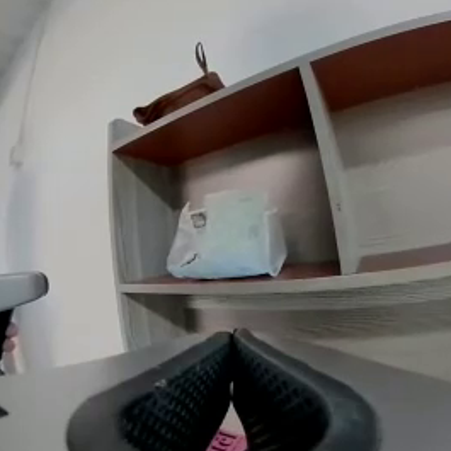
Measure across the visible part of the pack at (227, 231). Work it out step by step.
True span ≈ 9.7 cm
Endpoints: (227, 191), (227, 278)
Span in pixels = 278 − 191 = 87 px
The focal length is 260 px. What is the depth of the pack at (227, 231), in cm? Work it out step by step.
Distance from the camera = focal length × true span / span in pixels = 260 × 9.7 / 87 = 29.0 cm
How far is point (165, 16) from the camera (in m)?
0.568
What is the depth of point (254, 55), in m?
0.419
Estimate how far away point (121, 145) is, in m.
0.369
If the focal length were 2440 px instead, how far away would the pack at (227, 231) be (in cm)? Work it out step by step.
Distance from the camera = focal length × true span / span in pixels = 2440 × 9.7 / 87 = 272.0 cm
